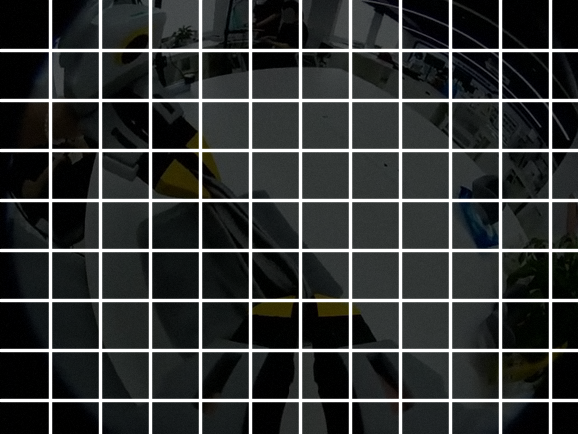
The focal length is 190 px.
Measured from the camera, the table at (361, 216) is 10.9 inches away.
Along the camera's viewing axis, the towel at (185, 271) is 7.1 inches out.
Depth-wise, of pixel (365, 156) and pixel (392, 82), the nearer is pixel (365, 156).
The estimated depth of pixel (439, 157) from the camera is 18.1 inches.
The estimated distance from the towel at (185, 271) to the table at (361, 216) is 9.8 inches.
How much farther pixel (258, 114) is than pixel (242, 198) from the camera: 5.7 inches.
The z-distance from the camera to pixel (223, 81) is 21.1 inches.
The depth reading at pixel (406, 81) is 68.4 inches.
